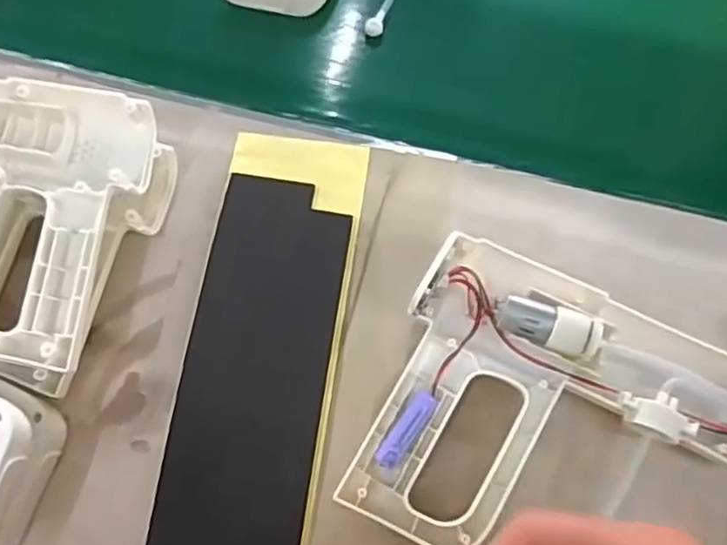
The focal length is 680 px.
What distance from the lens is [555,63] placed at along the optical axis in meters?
1.06

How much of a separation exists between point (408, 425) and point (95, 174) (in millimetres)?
269

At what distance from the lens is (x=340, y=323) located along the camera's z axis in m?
0.44

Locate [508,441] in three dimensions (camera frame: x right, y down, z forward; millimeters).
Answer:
(84, 99, 408)

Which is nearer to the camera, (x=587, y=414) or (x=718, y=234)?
(x=587, y=414)

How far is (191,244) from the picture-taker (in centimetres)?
46.8

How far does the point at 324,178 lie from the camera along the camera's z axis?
48.2 centimetres

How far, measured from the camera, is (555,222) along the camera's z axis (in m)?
0.47

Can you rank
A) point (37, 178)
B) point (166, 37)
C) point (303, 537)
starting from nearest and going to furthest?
point (303, 537), point (37, 178), point (166, 37)

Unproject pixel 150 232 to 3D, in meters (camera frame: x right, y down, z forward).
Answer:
(-0.147, -0.027, 0.453)

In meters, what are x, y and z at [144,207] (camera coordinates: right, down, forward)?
(-0.154, -0.046, 0.462)

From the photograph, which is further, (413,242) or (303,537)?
(413,242)

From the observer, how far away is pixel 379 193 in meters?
0.48

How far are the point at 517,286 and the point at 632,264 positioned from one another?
9.0cm

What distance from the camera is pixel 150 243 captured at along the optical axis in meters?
0.47

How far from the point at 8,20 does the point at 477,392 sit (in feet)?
1.77

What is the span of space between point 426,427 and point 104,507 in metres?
0.20

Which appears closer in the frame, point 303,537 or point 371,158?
point 303,537

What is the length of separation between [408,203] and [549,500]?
0.692 ft

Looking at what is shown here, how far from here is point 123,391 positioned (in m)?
0.44

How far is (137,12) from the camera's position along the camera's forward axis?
0.67 meters

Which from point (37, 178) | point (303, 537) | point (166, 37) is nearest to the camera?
point (303, 537)

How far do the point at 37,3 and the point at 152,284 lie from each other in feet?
1.13
